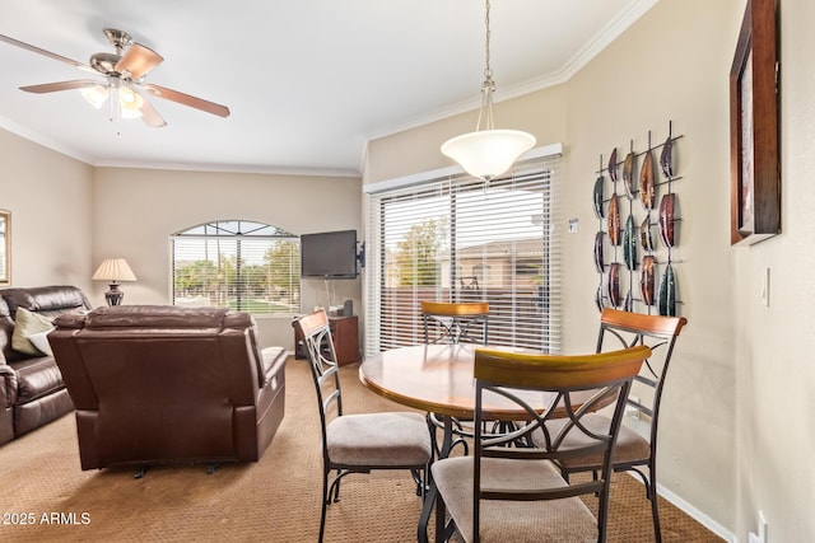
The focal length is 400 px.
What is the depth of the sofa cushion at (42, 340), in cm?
345.7
